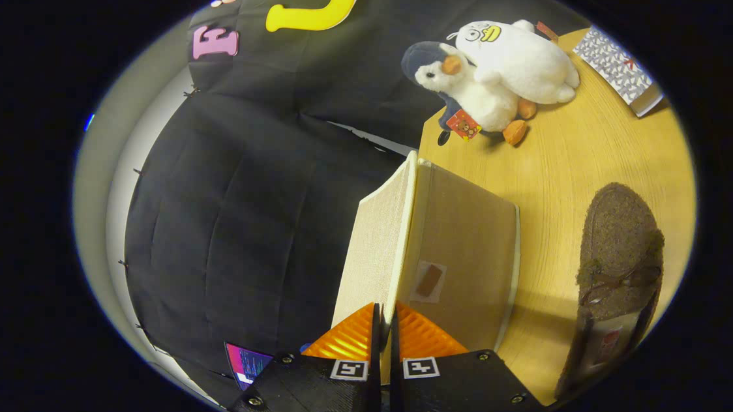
Camera distance of the surface at (488, 163)? -> The camera is 13.0 inches from the surface at (488, 163).
What's nearer the camera in this picture, the surface at (342, 113) or the surface at (528, 325)? -> The nearer one is the surface at (528, 325).
How much distance separates the camera from the surface at (471, 72)? -> 8.5 inches from the camera.
In the actual world, the surface at (488, 163) is how far from the surface at (528, 325)? -> It's about 12.0 inches.
